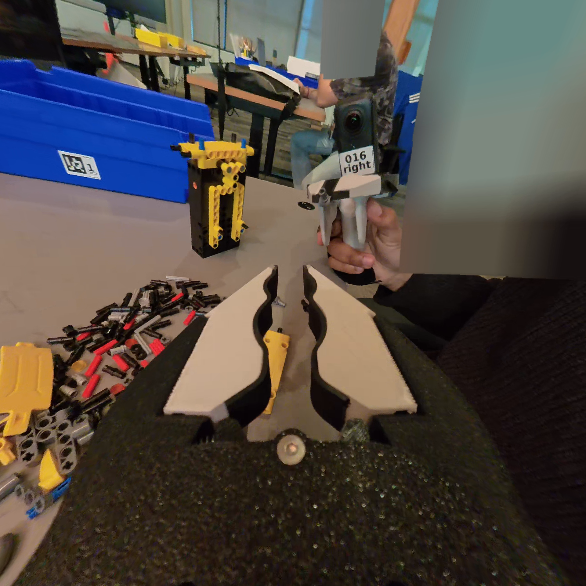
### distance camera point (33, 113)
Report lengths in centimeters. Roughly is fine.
Depth: 28 cm.

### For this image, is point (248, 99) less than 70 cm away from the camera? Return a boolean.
False

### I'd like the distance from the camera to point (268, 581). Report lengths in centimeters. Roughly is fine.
About 4 cm from the camera.

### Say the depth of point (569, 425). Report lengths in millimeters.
About 150 mm.

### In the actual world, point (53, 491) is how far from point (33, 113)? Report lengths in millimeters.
Close to 390 mm.

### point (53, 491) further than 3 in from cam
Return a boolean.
True

